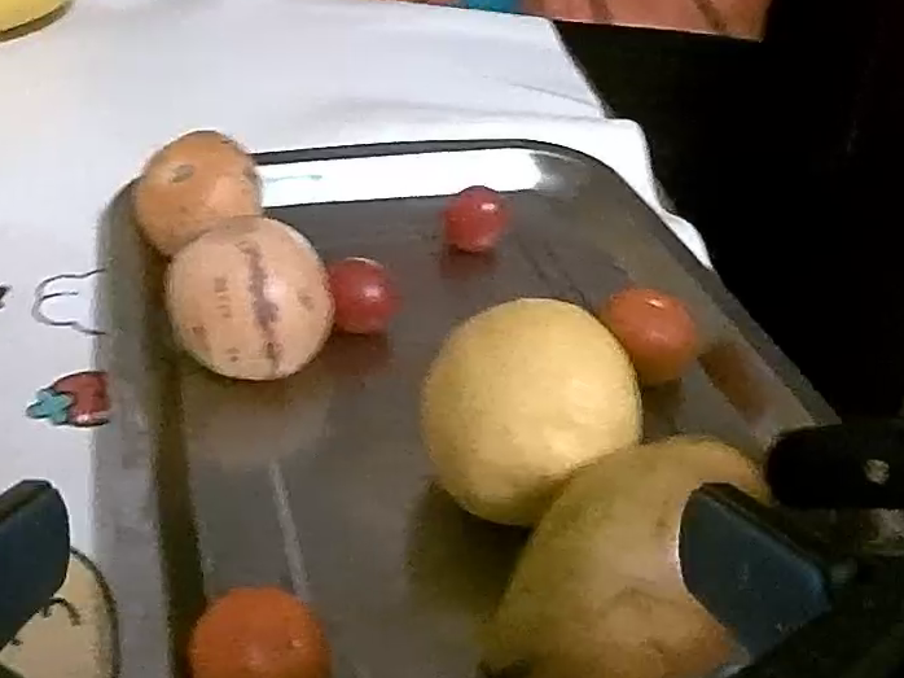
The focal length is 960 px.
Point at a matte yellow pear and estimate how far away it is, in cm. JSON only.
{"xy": [527, 390], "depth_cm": 22.3}
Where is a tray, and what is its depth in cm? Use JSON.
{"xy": [297, 484], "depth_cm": 25.6}
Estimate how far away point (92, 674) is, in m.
0.194
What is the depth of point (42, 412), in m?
0.269
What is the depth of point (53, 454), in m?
0.254
